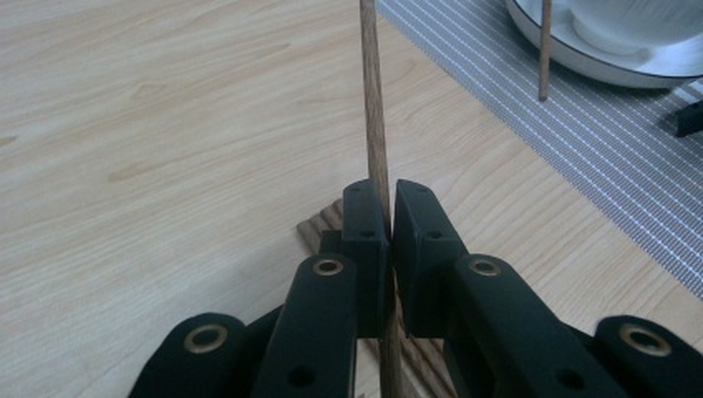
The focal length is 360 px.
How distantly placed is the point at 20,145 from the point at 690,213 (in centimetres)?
39.6

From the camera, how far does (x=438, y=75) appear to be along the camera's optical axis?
0.265 meters

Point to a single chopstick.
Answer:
(373, 106)

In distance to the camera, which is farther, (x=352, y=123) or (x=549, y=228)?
(x=352, y=123)

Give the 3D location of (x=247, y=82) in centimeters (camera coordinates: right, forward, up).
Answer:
(-7.0, 24.3, 7.9)

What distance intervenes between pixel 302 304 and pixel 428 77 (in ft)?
0.778

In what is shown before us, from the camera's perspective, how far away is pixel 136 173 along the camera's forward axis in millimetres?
196

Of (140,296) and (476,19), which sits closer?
(140,296)

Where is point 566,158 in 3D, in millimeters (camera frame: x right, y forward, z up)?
(140, 233, 27)

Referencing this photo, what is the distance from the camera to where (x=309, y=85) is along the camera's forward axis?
24.6 cm

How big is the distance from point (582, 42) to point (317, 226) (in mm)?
272

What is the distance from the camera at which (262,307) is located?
0.165 meters

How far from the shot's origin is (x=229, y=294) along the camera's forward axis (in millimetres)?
167

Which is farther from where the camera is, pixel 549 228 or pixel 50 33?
pixel 50 33

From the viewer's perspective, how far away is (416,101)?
0.248 meters

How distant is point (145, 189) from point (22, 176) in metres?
0.064

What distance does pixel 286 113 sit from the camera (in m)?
0.231

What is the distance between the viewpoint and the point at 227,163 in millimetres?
206
